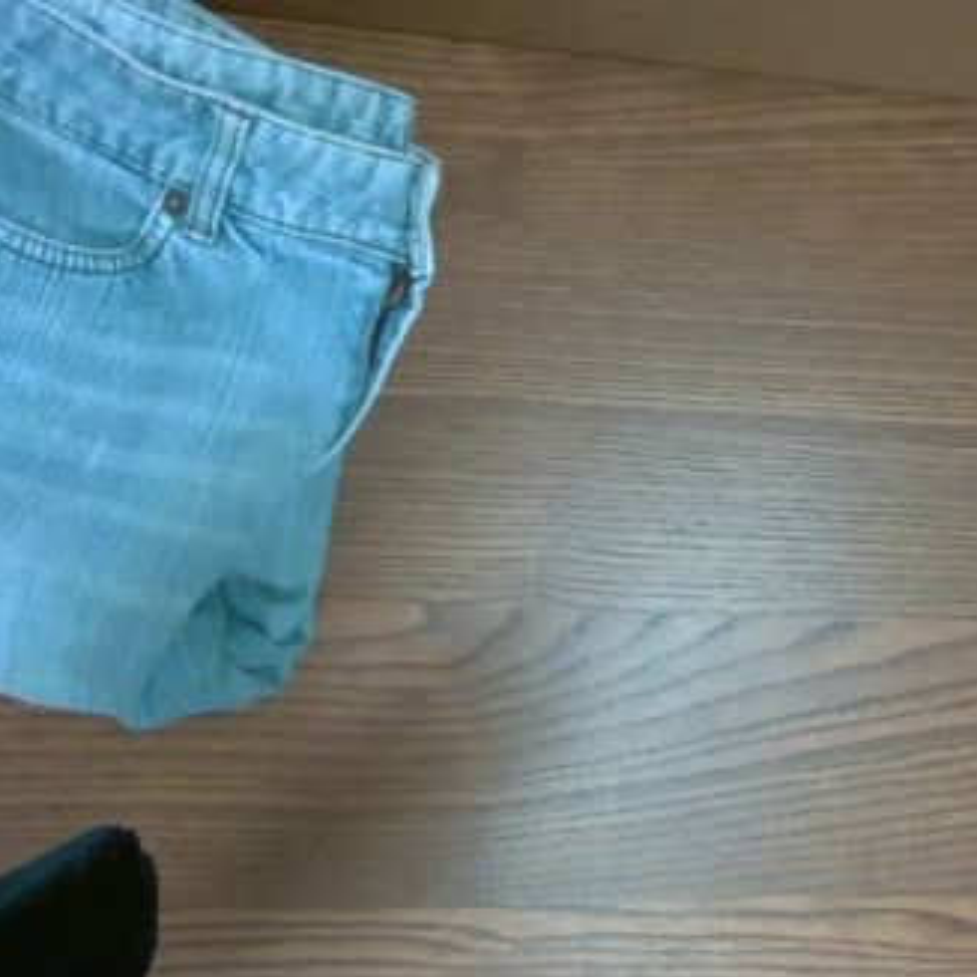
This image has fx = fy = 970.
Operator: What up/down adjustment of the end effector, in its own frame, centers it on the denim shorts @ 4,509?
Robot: You'd move 67 mm down.
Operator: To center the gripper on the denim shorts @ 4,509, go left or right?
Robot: It's left for the denim shorts @ 4,509.
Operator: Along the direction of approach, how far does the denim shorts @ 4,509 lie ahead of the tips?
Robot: 237 mm forward.
